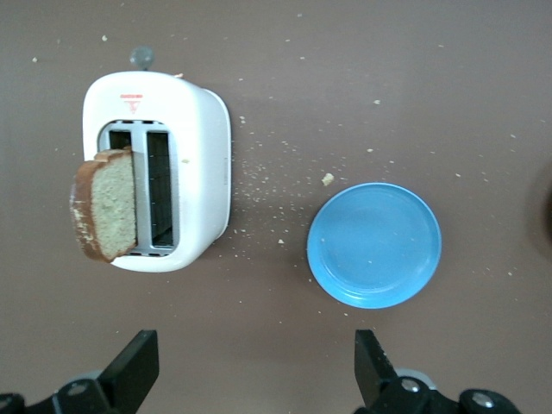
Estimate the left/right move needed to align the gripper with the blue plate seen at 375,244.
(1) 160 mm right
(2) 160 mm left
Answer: (1)
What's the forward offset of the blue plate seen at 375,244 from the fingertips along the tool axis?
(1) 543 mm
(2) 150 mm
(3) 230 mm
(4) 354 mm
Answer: (4)
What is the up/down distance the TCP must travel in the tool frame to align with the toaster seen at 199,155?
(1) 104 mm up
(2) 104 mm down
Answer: (1)
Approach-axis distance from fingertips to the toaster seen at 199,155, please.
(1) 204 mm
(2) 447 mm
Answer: (1)
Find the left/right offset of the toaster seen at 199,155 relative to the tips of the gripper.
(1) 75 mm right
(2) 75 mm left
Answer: (2)
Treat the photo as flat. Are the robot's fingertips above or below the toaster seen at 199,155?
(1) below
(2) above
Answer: (1)
